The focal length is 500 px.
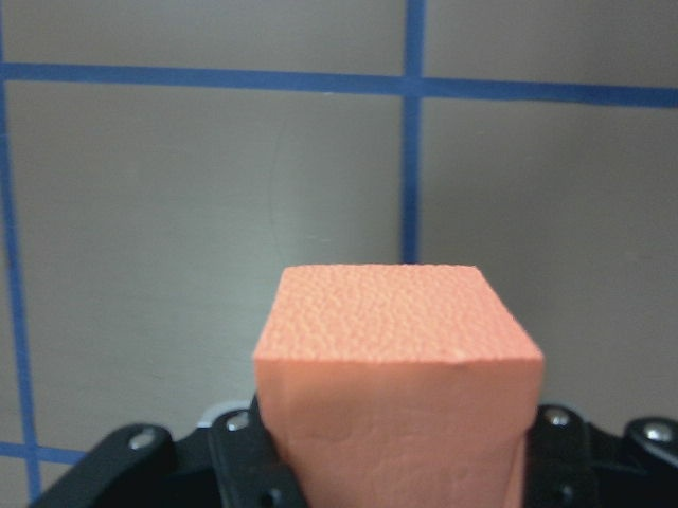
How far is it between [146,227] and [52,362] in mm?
107

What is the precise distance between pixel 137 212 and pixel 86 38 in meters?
0.097

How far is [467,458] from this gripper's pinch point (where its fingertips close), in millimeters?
57

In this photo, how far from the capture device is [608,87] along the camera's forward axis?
0.782 ft

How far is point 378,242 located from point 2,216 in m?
0.222

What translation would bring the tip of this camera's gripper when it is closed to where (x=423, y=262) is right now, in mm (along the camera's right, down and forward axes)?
(29, -33, 104)

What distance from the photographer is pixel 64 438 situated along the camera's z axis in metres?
0.308

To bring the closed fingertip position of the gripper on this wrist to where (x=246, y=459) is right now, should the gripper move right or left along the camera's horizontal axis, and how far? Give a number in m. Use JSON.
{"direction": "left", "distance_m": 0.031}

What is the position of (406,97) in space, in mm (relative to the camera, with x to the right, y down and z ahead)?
(30, -78, 251)

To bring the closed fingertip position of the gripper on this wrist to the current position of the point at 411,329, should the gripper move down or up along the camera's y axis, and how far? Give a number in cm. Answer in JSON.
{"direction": "up", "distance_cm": 2.2}

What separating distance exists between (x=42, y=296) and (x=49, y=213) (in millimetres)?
51

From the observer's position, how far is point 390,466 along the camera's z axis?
105mm

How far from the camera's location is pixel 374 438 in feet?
0.337

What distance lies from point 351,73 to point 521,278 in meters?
0.138

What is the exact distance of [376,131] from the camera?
25.6 centimetres

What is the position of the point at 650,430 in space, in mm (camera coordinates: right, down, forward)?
(62, 37, 101)

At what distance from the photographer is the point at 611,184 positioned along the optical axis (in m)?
0.245

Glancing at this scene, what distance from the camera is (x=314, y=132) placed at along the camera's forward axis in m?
0.260

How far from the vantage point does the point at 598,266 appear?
0.826 feet

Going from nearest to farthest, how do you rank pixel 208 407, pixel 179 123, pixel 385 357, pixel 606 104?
1. pixel 385 357
2. pixel 606 104
3. pixel 179 123
4. pixel 208 407

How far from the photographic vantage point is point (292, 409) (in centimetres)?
10.1

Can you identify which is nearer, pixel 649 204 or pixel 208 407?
pixel 649 204

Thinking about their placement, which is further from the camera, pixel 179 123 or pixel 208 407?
pixel 208 407

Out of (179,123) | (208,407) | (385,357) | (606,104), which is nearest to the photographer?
(385,357)

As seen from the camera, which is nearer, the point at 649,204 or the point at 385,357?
the point at 385,357

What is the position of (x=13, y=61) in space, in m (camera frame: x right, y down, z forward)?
(-0.186, -0.106, 0.275)

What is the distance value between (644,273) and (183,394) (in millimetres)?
261
